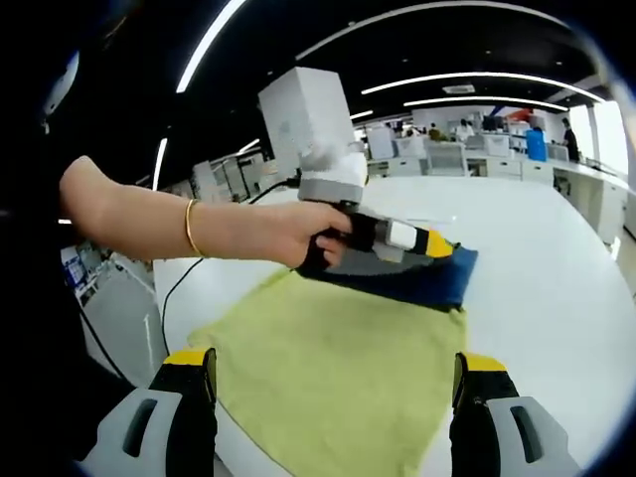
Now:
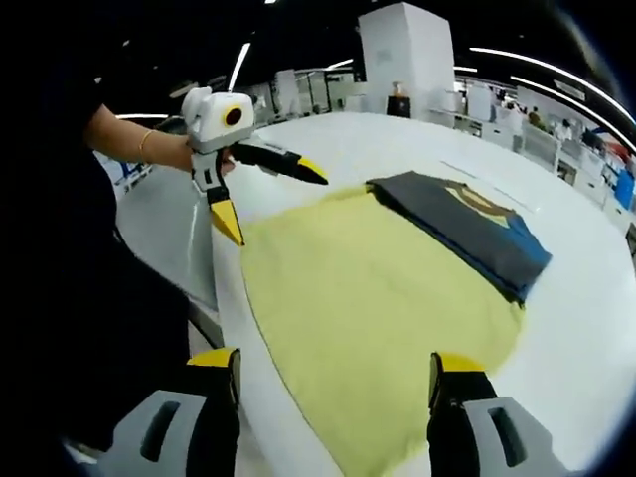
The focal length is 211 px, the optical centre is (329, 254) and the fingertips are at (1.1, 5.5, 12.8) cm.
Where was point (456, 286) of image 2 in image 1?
[392, 324]
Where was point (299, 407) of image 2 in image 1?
[290, 471]
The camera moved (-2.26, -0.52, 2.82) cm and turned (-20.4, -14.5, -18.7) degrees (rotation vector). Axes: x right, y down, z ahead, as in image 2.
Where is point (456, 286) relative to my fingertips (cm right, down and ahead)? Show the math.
Match in image 1: (392, 324)
Lens distortion: too large to triangulate
Depth by eye ~ 19.5 cm
Right of the camera ~ 13.6 cm
Down from the camera ~ 3.4 cm
From the fingertips = (right, down, depth) - fingertips = (13.6, 3.4, 19.5) - (1.1, 5.5, 12.8) = (12.5, -2.1, 6.7) cm
If I closed now, would that point be between the fingertips? no
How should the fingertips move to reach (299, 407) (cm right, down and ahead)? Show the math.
Match in image 1: (290, 471)
Lens distortion: too large to triangulate
Depth by eye ~ 14.1 cm
Right of the camera ~ -2.5 cm
Down from the camera ~ 12.8 cm
From the fingertips = (right, down, depth) - fingertips = (-2.5, 12.8, 14.1) - (1.1, 5.5, 12.8) = (-3.6, 7.3, 1.3) cm
If I closed now, would that point be between the fingertips? no
